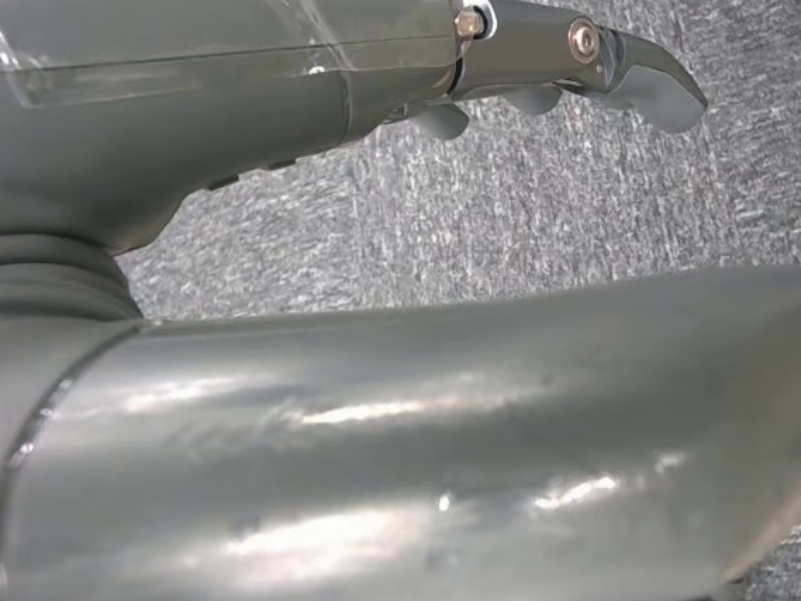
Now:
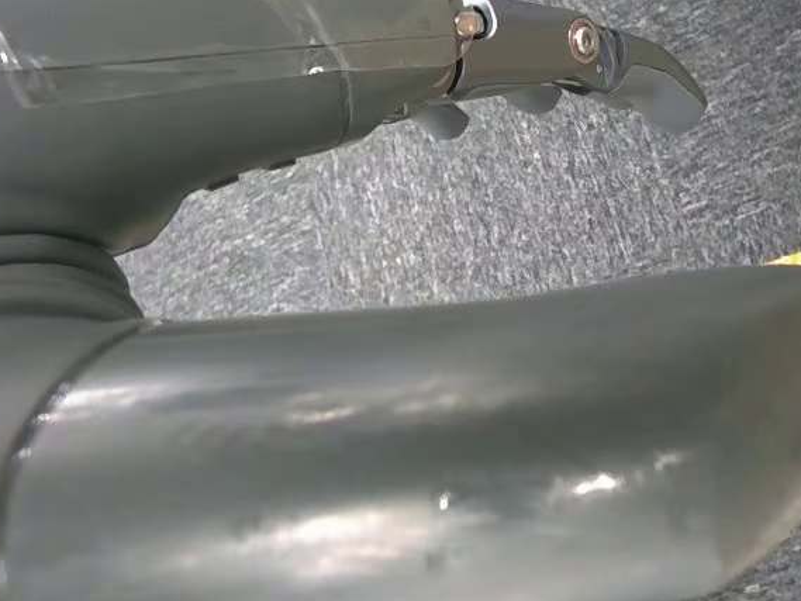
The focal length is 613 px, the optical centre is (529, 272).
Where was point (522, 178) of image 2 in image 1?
[570, 166]
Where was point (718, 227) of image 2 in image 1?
[772, 239]
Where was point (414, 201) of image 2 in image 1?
[455, 179]
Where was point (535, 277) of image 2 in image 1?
[574, 270]
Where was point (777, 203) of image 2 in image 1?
out of view
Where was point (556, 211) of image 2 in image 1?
[602, 205]
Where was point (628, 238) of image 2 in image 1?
[675, 240]
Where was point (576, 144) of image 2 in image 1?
[630, 136]
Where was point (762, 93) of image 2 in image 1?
out of view
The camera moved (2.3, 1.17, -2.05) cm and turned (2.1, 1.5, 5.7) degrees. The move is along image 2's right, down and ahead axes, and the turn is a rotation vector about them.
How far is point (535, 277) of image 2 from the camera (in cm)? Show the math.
Match in image 1: (574, 270)
Lens distortion: small
Without the rotation = (574, 270) rotated by (-2.1, -1.5, -5.7) degrees = (559, 289)
Shift in x = 559 - 535 = 24 px
Pixels from centre = 559 - 529 = 30 px
Depth = (focal length * move right - pixels from centre * move ahead) / shift = (613 * 2.3 - 30 * (-2.05)) / 24 = (1409.9 - (-61.5)) / 24 = 1471.4 / 24 = 61.3 cm
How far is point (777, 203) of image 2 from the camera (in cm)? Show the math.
Match in image 1: out of view, so can't triangulate
Depth by eye ≈ 55.1 cm
